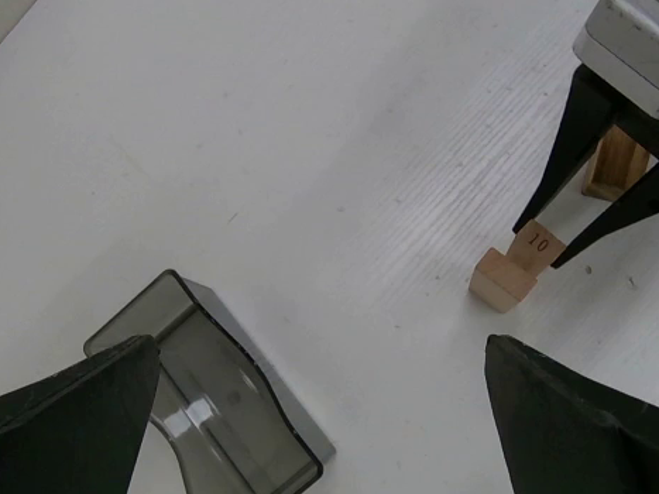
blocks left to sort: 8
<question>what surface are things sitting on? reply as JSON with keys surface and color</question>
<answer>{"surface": "table", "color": "white"}</answer>
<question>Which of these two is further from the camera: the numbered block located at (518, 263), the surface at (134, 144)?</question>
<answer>surface at (134, 144)</answer>
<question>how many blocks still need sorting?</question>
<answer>8 blocks</answer>
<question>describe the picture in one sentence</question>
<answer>A black two-fingered gripper on the right is at a small wooden block marked 10, next to another wooden block, with a translucent grey bin at the lower left on a white surface.</answer>
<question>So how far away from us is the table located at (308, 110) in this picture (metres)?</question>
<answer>0.422</answer>
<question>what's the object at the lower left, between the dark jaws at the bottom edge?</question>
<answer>a translucent grey bin</answer>
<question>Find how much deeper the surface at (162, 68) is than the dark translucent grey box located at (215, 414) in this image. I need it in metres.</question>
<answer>0.063</answer>
